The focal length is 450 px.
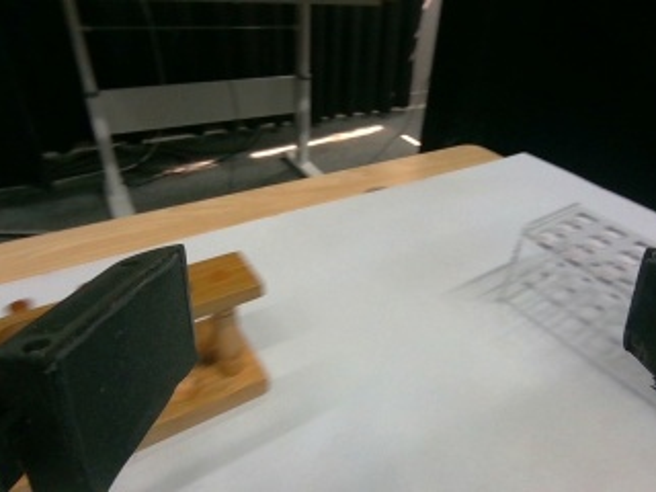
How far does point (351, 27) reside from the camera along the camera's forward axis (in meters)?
2.235

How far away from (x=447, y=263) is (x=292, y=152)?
1738mm

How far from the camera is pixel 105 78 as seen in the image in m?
1.766

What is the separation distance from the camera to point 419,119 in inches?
102.46

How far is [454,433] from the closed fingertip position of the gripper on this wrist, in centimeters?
18.8

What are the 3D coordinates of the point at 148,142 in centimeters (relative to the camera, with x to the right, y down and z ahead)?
(-80.0, -46.6, 207.5)

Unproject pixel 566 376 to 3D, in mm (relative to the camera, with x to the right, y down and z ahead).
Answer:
(166, 91, 295)

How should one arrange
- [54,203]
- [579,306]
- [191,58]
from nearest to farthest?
1. [579,306]
2. [54,203]
3. [191,58]

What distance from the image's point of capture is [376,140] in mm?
2301

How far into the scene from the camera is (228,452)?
24.9cm

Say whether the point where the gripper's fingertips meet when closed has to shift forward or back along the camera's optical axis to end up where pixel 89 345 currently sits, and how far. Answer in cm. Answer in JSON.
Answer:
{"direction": "back", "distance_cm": 4.8}

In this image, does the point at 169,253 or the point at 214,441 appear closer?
the point at 169,253

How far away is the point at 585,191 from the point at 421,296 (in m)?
0.324

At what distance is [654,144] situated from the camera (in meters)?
0.926

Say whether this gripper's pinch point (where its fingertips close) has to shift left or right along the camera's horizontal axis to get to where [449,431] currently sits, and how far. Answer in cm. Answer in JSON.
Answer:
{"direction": "right", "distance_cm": 5.4}

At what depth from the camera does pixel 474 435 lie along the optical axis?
0.846ft

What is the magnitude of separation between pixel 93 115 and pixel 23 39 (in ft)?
1.770

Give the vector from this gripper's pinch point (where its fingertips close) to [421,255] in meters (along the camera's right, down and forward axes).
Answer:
(0.068, 0.001, 0.298)

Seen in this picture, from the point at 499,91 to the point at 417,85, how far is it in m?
1.385

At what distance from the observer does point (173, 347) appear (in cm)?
8.5

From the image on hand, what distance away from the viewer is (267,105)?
5.914 ft

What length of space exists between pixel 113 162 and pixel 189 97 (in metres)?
0.348

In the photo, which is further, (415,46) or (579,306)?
(415,46)

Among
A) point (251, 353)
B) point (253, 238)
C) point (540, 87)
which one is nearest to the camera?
point (251, 353)

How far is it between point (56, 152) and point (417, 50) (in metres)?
1.912

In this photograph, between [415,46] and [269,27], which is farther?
[415,46]

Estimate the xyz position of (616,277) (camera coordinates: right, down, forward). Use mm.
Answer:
(191, 21, 279)
